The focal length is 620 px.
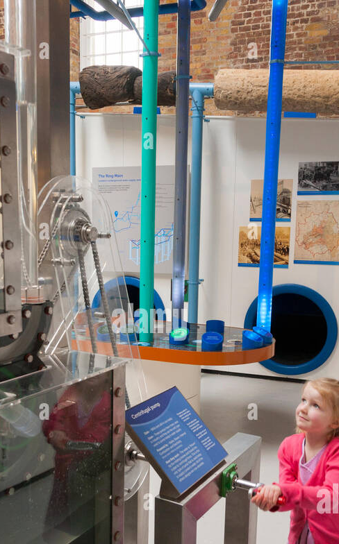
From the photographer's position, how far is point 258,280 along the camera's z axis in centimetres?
590

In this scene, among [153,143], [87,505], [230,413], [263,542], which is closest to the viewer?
[87,505]

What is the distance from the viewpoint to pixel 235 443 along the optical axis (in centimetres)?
220

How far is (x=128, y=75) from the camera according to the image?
558cm

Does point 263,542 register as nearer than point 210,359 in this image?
Yes

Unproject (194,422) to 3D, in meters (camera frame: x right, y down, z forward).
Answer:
(0.08, 0.46, 1.88)

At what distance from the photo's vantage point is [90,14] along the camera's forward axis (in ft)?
14.0

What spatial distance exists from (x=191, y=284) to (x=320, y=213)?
130 centimetres

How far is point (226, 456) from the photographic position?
1957 mm

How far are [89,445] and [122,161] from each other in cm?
508

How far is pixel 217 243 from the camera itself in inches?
238

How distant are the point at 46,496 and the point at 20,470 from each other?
143mm

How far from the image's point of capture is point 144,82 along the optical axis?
385cm

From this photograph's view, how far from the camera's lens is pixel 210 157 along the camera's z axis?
19.8ft

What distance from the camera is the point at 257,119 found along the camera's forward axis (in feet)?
19.2

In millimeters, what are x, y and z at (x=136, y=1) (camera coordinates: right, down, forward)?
(-383, -3033, 7551)

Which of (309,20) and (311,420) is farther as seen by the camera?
(309,20)

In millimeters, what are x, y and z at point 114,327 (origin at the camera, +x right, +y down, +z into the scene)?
(-171, 172, 1924)

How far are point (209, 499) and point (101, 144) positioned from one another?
5056 mm

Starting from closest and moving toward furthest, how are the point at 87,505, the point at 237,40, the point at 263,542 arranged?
the point at 87,505
the point at 263,542
the point at 237,40

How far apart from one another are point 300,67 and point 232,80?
163 cm

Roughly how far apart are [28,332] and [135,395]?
0.76 meters
